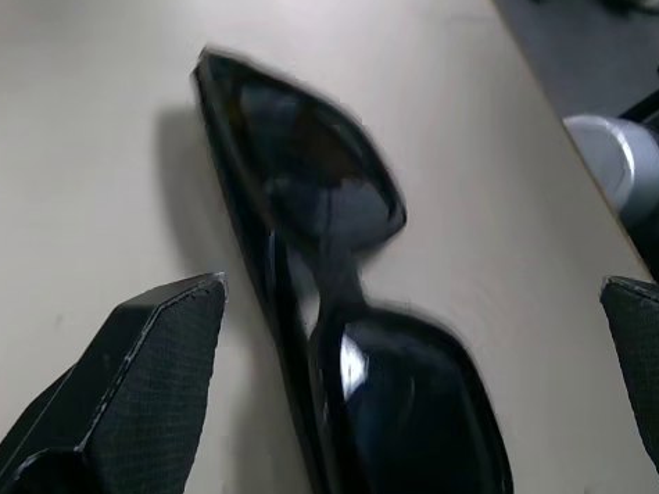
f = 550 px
Tell me how far into the scene the spot at x=371, y=167 sits, measured from the camera.
a) 148 millimetres
b) 99 millimetres
Answer: a
Tell me how far into the scene the spot at x=472, y=24 sits, measured from the camera.
a) 214 millimetres
b) 343 millimetres
Answer: a
Tell me how far into the scene the spot at x=169, y=208 sits, measured from the camera.
a) 68 millimetres
b) 100 millimetres
c) 219 millimetres
d) 148 millimetres
Answer: d
Tell me how far into the scene the spot at x=525, y=107 sits, measured from the camera.
a) 198 millimetres
b) 367 millimetres
c) 107 millimetres
Answer: a
Tell me how far into the scene the spot at x=520, y=185 sits, measured from the camera.
a) 180 millimetres
b) 105 millimetres
c) 62 millimetres
Answer: a
Tell me how far into the scene the spot at x=322, y=117 sits, measured from the camera.
a) 144 millimetres
b) 89 millimetres
Answer: a
Give the depth of the spot at x=135, y=419 relative to the camera.
a) 68 millimetres
b) 108 millimetres
Answer: a
